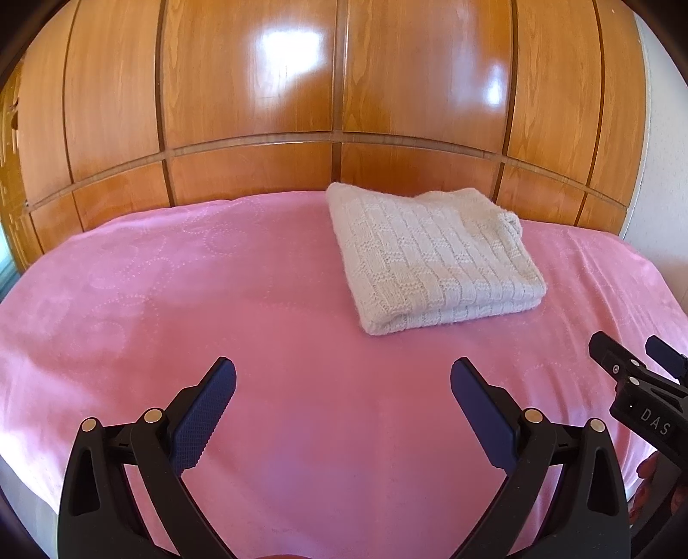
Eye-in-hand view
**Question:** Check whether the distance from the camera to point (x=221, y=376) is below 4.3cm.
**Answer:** Nope.

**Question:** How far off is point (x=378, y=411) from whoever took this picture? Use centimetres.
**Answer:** 18.8cm.

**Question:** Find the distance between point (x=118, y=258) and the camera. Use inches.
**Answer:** 13.3in.

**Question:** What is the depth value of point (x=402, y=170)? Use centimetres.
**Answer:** 53.2cm.

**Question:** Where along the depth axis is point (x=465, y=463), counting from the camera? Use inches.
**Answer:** 5.9in.

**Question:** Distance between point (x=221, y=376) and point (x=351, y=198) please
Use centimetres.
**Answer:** 26.9cm.

